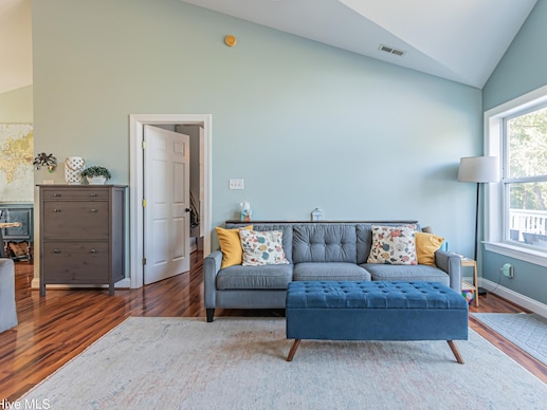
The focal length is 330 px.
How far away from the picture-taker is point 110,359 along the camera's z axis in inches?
91.0

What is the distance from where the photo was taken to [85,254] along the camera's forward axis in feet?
12.7

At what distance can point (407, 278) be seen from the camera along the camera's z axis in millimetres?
2897

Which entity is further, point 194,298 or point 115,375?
point 194,298

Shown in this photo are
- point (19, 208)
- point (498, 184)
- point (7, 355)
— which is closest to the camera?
point (7, 355)

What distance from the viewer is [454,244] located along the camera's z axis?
388 cm

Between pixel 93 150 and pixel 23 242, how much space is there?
3.12m

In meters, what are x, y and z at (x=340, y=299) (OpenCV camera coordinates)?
(0.44, 0.62, 2.15)

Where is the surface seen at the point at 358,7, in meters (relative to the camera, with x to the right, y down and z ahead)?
(0.83, -1.93, 3.13)

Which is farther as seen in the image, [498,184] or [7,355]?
[498,184]

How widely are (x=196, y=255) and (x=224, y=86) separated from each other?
337 cm

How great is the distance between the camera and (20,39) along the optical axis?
4.79 m

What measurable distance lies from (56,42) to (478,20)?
471 cm

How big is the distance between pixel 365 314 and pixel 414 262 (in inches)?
50.2

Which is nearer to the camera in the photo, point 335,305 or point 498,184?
point 335,305

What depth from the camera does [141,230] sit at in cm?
415

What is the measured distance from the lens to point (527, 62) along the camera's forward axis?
3045mm

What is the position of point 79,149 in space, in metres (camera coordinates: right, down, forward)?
(-2.33, -0.68, 4.11)

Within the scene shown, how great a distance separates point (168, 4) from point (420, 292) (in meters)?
4.14

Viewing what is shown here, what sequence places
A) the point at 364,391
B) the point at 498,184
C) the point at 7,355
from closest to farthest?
the point at 364,391 → the point at 7,355 → the point at 498,184

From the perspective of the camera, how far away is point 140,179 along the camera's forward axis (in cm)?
412

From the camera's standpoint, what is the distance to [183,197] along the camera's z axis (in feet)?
15.9

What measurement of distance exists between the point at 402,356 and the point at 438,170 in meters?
2.46
